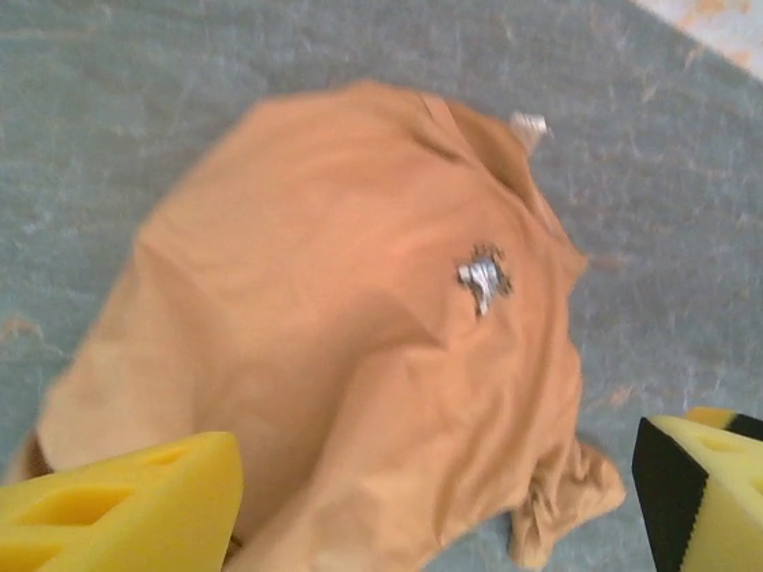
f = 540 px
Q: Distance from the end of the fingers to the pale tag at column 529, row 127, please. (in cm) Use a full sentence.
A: Measured at the fingertips, my distance to the pale tag at column 529, row 127 is 34.8 cm.
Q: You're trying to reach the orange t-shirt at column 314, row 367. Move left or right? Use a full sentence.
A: Aligning the TCP with the orange t-shirt at column 314, row 367 requires a shift to the left.
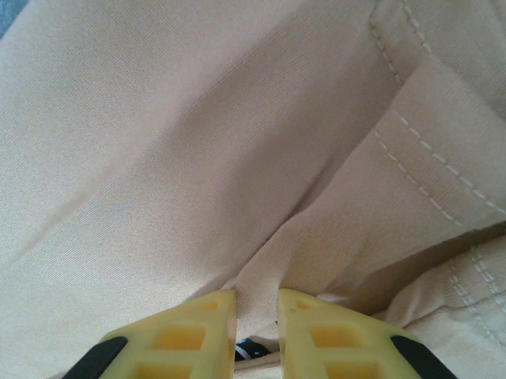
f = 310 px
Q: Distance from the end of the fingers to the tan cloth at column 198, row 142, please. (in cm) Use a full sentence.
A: Measured at the fingertips, my distance to the tan cloth at column 198, row 142 is 5.1 cm.
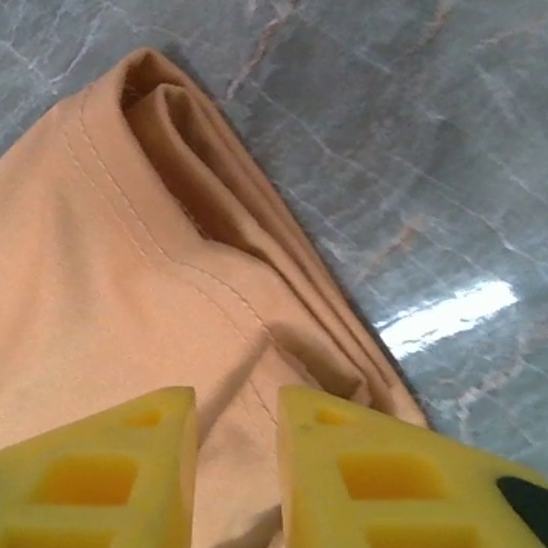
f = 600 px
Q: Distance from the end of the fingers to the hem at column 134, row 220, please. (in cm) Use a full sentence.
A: Measured at the fingertips, my distance to the hem at column 134, row 220 is 5.1 cm.
